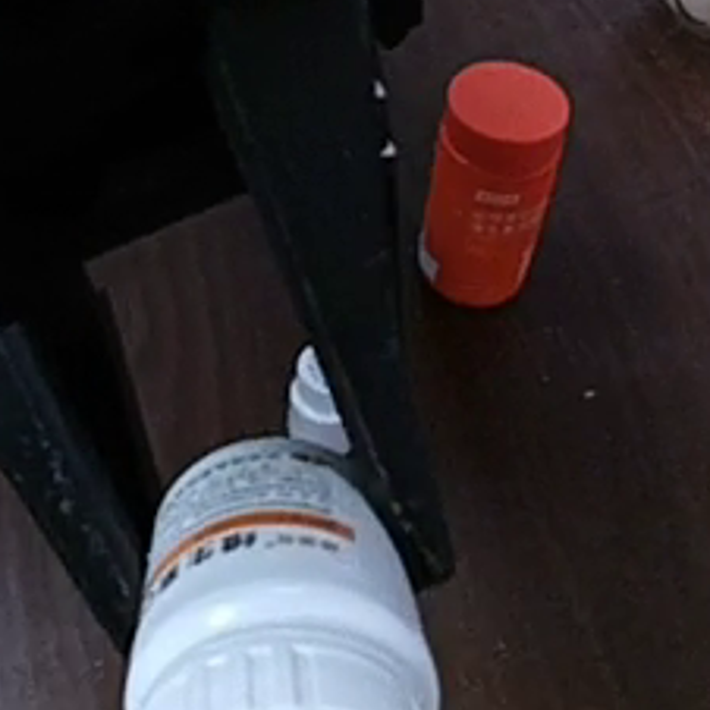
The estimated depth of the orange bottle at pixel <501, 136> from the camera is 41.7 centimeters.
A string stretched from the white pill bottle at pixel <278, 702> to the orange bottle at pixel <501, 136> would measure 35.4 centimeters.
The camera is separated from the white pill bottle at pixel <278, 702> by 8.7 centimeters.
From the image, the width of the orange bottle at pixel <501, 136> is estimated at 5.1 centimeters.
